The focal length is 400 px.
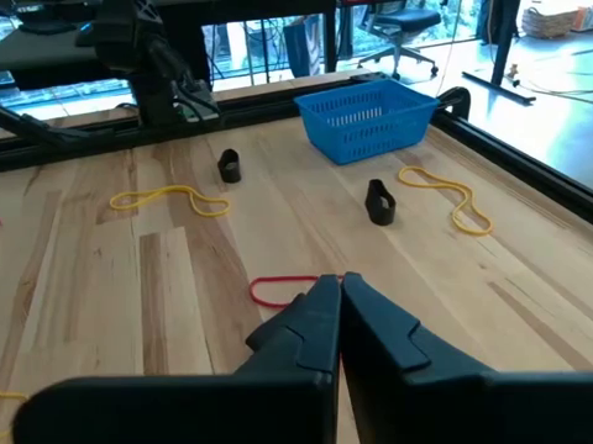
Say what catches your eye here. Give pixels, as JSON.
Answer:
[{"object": "red rubber band", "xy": [278, 292]}]

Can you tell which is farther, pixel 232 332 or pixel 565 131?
pixel 565 131

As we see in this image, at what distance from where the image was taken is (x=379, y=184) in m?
0.414

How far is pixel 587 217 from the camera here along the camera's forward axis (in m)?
0.371

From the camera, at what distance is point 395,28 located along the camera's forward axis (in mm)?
3200

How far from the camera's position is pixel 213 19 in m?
0.818

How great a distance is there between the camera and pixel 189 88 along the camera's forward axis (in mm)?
673

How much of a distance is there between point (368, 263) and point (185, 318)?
157mm

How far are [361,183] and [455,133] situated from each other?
17.4 cm

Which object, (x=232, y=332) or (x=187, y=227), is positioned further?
(x=187, y=227)

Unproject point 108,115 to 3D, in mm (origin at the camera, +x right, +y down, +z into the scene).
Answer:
(-316, -180, 677)

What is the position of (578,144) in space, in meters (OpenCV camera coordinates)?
(1.605, -0.439, 2.227)

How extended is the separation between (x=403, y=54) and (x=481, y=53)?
0.701 metres

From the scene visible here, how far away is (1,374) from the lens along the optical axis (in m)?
0.281

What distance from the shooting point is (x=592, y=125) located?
7.922 feet

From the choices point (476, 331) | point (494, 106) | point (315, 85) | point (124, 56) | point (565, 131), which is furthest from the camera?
point (494, 106)

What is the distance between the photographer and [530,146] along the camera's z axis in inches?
89.15

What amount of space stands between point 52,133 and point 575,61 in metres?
4.136
